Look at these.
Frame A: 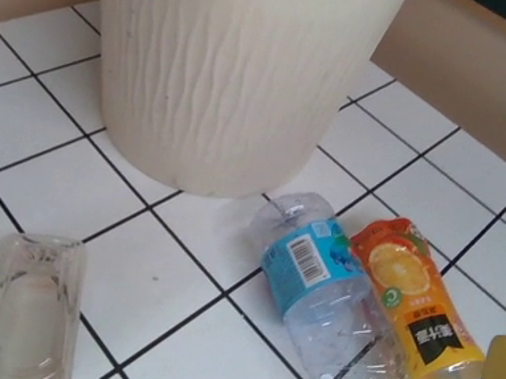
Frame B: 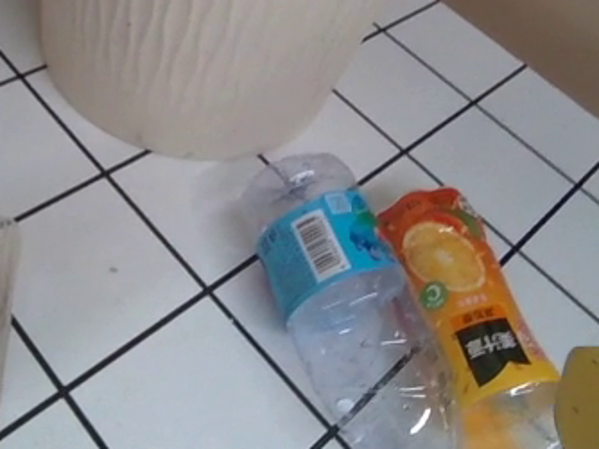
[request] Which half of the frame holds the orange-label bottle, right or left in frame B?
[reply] Right
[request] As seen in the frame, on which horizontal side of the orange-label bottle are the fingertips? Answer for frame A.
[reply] Left
